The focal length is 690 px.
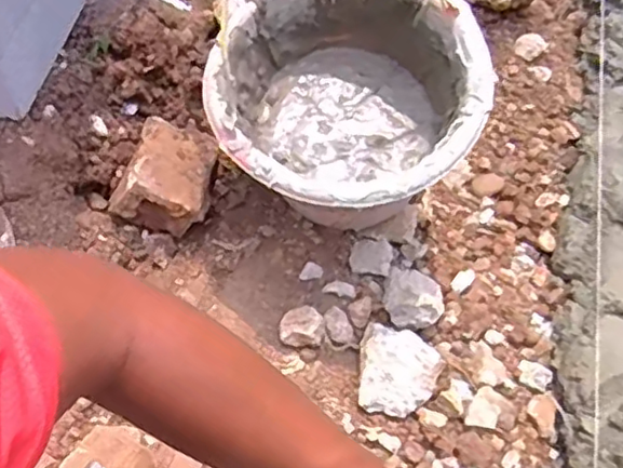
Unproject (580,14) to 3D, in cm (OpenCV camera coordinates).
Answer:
(38.8, -31.8, 103.9)

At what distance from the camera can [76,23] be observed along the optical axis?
30.24 inches

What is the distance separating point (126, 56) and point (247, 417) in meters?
0.567

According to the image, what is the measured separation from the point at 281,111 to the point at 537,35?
1.277 ft

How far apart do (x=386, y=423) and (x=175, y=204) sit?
331 mm

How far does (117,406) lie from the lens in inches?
12.36

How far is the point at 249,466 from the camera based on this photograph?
0.356 meters

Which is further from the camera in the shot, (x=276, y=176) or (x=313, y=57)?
(x=313, y=57)

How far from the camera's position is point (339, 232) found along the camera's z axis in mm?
832

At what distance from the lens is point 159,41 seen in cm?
81.9

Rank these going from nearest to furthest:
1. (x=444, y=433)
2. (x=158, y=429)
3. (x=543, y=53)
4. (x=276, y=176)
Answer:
(x=158, y=429) → (x=276, y=176) → (x=444, y=433) → (x=543, y=53)

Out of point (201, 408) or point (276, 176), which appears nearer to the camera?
point (201, 408)

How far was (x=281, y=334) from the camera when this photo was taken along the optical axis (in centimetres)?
76.6

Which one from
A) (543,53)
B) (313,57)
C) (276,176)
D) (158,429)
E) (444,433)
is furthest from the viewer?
(543,53)

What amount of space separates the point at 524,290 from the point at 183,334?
587 mm

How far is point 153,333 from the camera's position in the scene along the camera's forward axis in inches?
12.26

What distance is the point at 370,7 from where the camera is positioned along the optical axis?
2.502ft

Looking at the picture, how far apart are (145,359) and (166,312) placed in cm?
2.4

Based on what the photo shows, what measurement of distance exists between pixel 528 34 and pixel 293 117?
37.8 centimetres

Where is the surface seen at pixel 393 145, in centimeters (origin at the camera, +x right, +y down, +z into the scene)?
(9.0, -9.8, 77.3)

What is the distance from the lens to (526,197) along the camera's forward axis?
0.880 m

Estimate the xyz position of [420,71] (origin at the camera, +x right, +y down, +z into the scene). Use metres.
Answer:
(0.119, -0.179, 0.774)

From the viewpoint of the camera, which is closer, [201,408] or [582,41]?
[201,408]
